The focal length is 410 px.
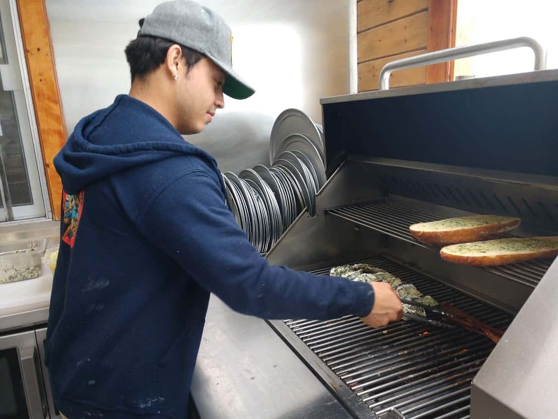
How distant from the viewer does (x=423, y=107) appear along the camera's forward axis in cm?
120

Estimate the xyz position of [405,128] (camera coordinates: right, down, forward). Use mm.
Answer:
(396, -251, 1283)

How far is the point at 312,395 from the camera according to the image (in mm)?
835

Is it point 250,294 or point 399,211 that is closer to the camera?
point 250,294

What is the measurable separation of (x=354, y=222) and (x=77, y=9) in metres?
1.64

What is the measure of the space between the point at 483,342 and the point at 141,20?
109 centimetres

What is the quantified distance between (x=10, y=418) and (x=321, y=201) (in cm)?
142

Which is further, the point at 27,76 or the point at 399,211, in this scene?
the point at 27,76

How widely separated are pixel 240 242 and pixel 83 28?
5.76 ft

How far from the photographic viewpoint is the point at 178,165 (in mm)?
739

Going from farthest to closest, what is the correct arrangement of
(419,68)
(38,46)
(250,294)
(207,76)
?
(419,68)
(38,46)
(207,76)
(250,294)

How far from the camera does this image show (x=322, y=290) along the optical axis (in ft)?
2.48

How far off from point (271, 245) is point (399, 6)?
1.54m

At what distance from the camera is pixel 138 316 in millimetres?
809

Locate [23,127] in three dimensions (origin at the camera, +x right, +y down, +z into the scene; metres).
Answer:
(-1.22, -0.39, 1.97)

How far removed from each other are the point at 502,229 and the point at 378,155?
1.64ft

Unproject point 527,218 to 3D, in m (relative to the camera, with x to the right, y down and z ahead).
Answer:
(0.64, 0.02, 1.06)

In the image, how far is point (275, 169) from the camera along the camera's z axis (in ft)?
6.05

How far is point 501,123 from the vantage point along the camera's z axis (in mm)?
1021

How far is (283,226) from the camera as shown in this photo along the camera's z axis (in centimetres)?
175

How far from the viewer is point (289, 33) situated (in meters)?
2.34

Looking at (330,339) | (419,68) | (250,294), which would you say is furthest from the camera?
(419,68)

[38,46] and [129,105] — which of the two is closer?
[129,105]
